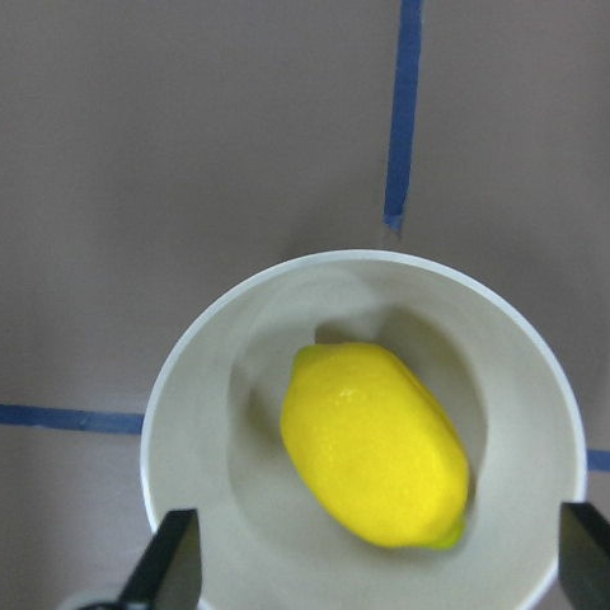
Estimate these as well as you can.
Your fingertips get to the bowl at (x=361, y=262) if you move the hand 0 inches to the left, 3 inches up and 2 inches forward.
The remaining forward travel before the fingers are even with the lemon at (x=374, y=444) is 2 inches.
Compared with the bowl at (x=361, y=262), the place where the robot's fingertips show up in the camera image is lower.
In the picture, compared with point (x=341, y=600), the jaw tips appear higher.
